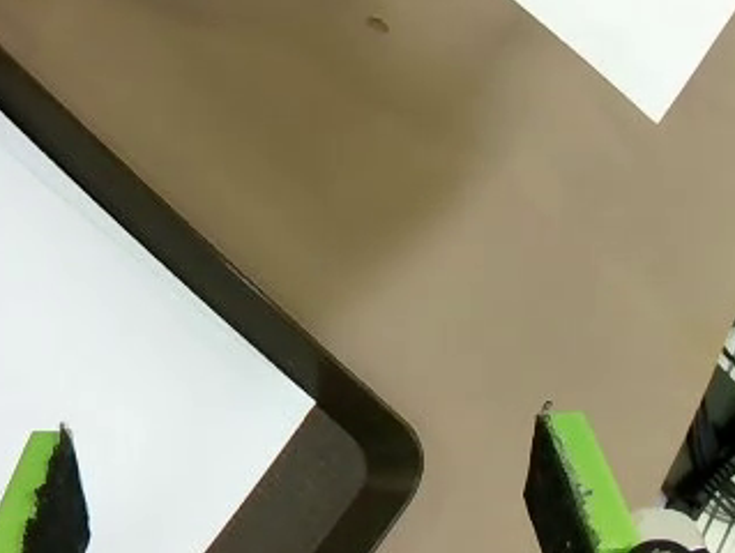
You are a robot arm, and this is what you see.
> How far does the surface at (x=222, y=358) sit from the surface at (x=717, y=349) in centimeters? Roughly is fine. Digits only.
39
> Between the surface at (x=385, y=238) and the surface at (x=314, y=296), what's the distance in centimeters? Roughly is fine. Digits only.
6
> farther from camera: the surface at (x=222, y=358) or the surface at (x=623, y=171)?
surface at (x=623, y=171)
